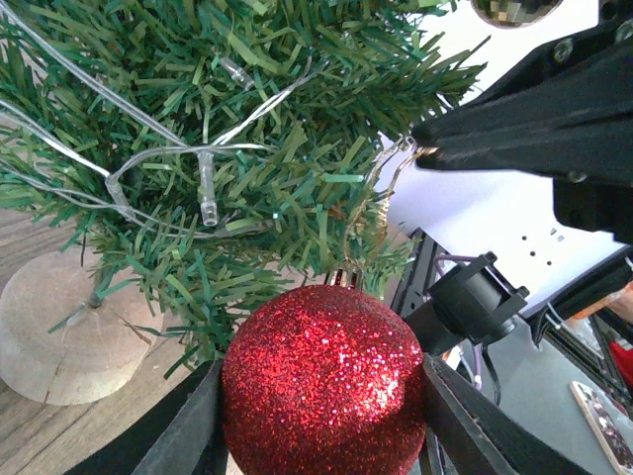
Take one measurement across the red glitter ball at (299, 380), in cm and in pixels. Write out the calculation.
Actual size ~ 4.1 cm
Edges: (223, 380), (422, 380)
Apparent size = 422 - 223 = 199 px
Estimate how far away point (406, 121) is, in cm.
15.8
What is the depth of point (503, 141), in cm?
9.8
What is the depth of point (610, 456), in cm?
59.0
